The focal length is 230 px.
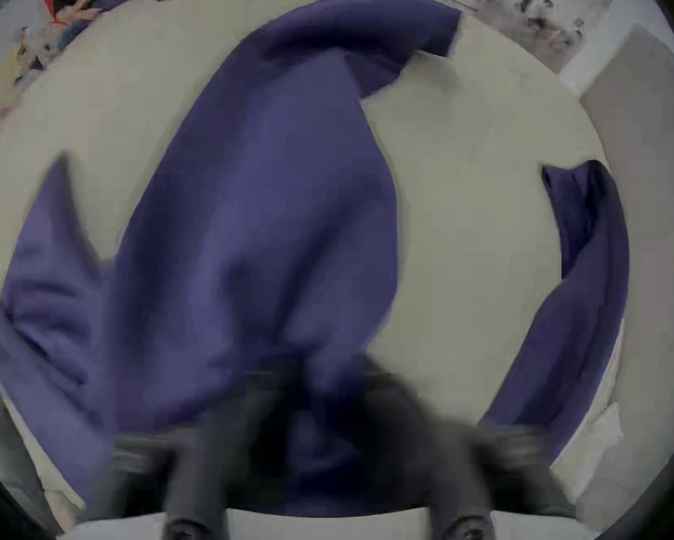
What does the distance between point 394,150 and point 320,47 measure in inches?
5.12

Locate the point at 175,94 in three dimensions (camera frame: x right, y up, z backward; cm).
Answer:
(-14.1, 15.2, -13.2)

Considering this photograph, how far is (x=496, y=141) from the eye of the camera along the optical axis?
16.2cm

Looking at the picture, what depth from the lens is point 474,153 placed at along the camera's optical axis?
0.16 metres

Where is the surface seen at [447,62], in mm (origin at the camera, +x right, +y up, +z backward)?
(127, 225, -172)

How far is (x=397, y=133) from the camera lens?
0.496 ft

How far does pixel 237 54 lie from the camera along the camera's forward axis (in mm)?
137

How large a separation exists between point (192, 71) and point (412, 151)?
215 millimetres

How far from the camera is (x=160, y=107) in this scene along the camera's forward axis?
130 mm

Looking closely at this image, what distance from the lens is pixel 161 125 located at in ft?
0.42

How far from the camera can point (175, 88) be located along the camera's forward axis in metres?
0.13

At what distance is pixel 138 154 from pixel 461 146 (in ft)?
0.85

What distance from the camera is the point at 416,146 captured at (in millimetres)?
152

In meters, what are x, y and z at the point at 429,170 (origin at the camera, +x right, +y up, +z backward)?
(0.067, 0.070, -0.150)

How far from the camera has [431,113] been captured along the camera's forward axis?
0.514 ft
